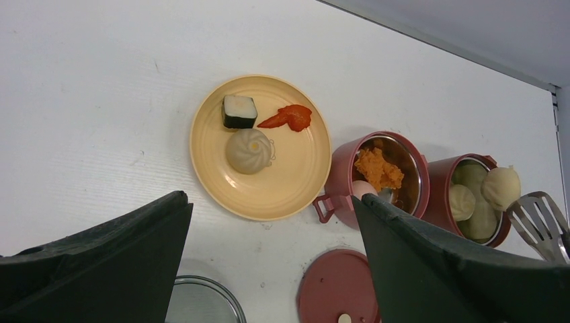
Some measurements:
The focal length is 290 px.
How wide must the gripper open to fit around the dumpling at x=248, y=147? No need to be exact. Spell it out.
Six centimetres
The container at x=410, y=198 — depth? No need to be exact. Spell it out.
Forty-five centimetres
